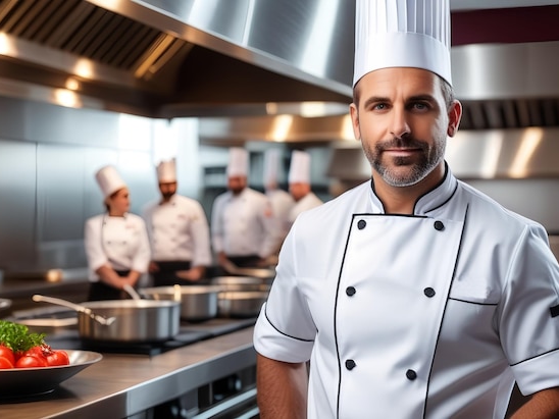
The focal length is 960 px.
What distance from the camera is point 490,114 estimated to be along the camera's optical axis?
16.7 ft

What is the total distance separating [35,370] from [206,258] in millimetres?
3111

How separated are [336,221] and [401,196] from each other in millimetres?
159

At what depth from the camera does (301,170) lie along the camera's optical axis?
6.03 meters

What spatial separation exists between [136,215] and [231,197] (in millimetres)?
1575

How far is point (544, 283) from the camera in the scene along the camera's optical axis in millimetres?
1607

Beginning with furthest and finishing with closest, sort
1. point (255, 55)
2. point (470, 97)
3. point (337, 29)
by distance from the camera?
1. point (470, 97)
2. point (337, 29)
3. point (255, 55)

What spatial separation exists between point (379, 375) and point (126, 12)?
0.96 meters

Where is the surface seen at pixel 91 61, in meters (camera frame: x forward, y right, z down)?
(3.90, -0.76, -0.60)

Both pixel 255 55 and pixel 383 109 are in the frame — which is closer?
pixel 383 109

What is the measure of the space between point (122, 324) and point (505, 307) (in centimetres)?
146

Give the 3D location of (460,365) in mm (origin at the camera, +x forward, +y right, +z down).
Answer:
(1648, 310, 267)

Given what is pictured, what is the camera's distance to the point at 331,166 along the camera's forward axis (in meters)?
5.74

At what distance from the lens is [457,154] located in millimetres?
5264

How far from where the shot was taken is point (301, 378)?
1913 mm

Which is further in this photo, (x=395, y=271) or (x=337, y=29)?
(x=337, y=29)

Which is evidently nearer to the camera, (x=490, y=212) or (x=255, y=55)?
(x=490, y=212)

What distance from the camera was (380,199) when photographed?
1789 mm

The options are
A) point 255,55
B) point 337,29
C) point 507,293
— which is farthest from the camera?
point 337,29

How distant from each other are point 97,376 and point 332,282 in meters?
0.94

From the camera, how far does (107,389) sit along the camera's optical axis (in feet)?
7.52

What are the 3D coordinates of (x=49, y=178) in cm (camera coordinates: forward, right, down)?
(444, -106, -14)

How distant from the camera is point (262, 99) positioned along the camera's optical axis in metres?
4.27
